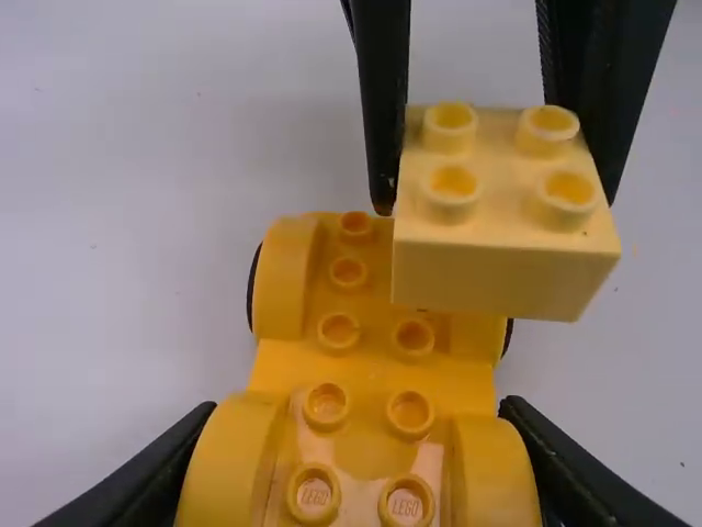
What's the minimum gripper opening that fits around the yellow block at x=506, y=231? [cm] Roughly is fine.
3
